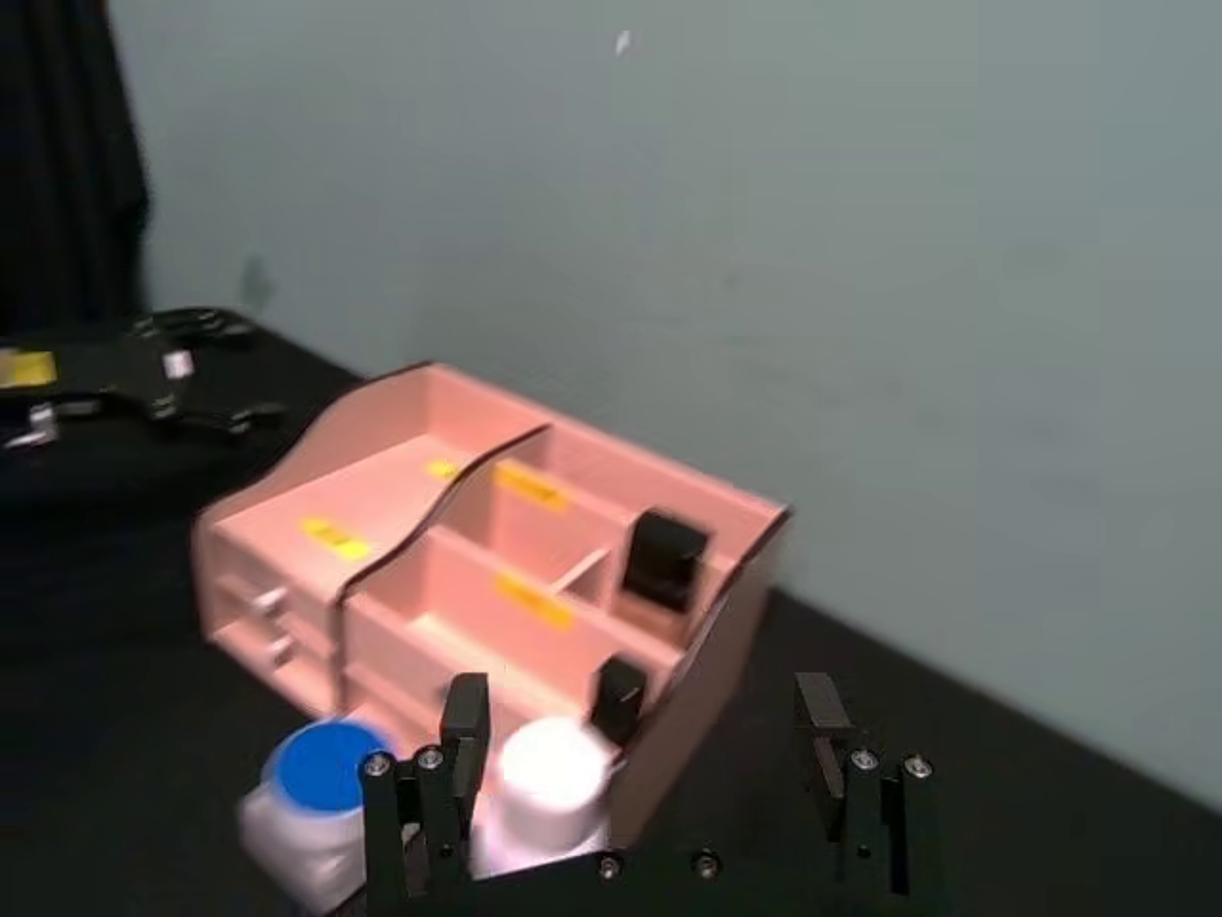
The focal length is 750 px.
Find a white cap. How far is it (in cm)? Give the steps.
Position in the image: (554, 763)
Opposite edges: (499, 773), (602, 793)
Apparent size = √((602 - 499)² + (793 - 773)²) = 105 px
Real size ≈ 3.3 cm
Distance from the camera = focal length · real size / apparent size = 750 · 3.3 / 105 = 23.6 cm
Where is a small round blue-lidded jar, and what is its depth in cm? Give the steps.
Position in the image: (312, 774)
Opposite edges: (298, 845), (340, 720)
Apparent size = √((340 - 298)² + (845 - 720)²) = 132 px
Real size ≈ 5.4 cm
Distance from the camera = focal length · real size / apparent size = 750 · 5.4 / 132 = 30.7 cm
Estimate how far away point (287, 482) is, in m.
0.460
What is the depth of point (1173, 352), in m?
0.415
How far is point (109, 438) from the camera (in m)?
0.638
